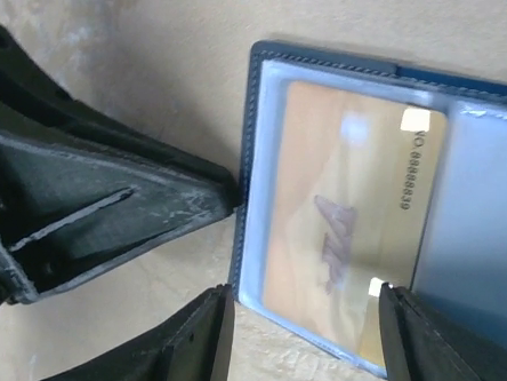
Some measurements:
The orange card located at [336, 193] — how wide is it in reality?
5.4 cm
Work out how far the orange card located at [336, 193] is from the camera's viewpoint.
16.5 cm
